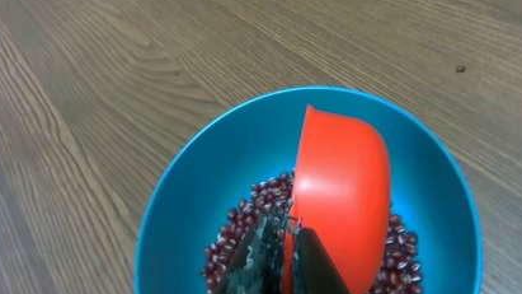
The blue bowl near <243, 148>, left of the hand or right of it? Left
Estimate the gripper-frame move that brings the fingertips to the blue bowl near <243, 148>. Left 33 mm / down 69 mm / forward 155 mm
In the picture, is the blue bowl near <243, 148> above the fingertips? Yes
